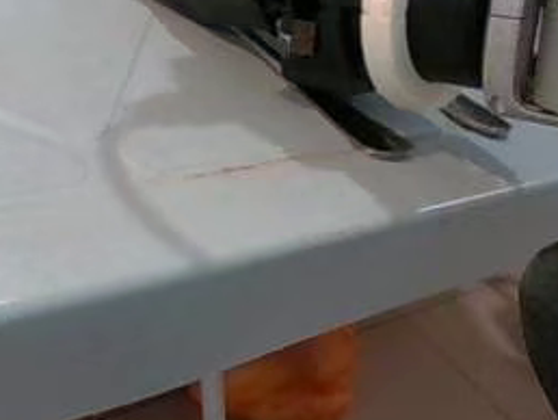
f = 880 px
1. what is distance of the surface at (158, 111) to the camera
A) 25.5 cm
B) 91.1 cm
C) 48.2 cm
A)
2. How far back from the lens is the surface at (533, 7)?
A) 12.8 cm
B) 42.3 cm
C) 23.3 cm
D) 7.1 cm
C)
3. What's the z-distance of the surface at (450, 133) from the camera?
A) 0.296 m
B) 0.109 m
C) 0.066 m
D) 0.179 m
A)
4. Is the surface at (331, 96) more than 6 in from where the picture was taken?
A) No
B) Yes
B)
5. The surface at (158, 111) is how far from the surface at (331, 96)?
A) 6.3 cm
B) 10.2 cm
A)
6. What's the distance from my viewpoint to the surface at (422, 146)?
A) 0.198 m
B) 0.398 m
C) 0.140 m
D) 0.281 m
D)
